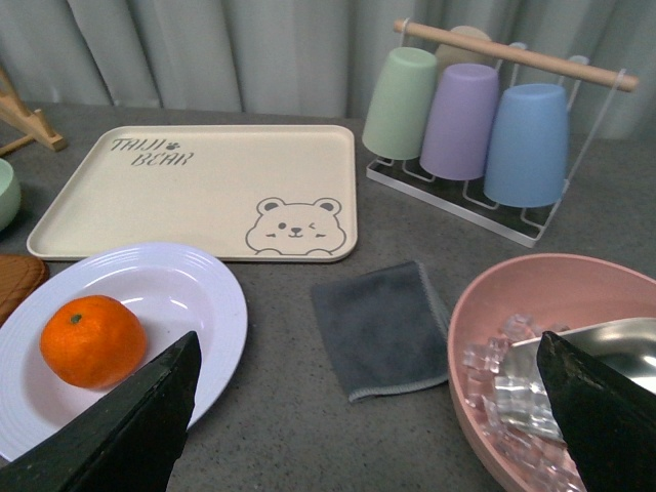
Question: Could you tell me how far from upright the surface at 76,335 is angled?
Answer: 73°

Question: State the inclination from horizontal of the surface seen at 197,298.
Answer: 49°

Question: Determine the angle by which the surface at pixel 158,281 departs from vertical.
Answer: 45°

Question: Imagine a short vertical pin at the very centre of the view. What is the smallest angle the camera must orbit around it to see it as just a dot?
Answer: 44°

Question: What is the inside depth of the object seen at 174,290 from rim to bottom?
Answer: 1.3 inches

